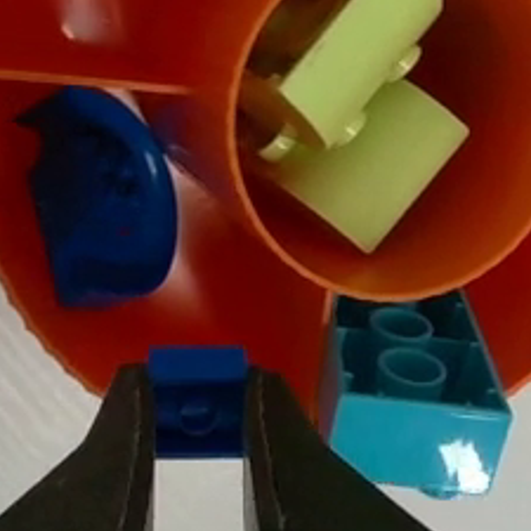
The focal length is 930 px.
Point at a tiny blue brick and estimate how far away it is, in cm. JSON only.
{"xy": [197, 378], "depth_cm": 14.0}
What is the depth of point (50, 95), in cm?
21.5
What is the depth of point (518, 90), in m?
0.170
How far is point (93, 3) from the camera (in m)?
0.237
